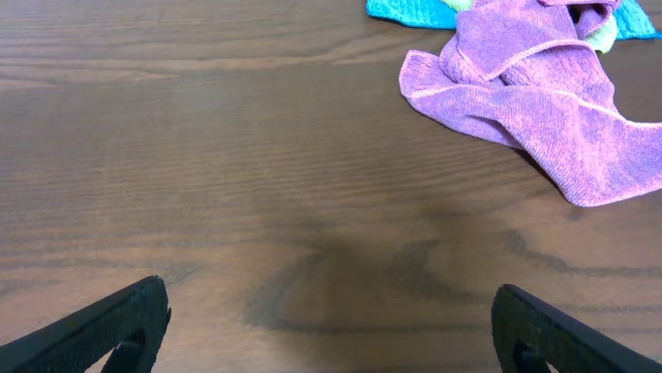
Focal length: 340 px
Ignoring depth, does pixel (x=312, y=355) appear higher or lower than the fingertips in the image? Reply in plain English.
Pixel (x=312, y=355) is lower in the image.

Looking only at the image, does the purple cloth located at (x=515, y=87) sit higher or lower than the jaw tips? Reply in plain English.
The purple cloth located at (x=515, y=87) is higher in the image.

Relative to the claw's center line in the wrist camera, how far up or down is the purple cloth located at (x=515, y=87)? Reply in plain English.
Jog 0.035 meters up.

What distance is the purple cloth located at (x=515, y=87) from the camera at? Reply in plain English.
Estimated at 0.242 meters.

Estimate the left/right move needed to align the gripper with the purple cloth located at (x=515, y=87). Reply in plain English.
Best guess: 0.135 meters to the right.

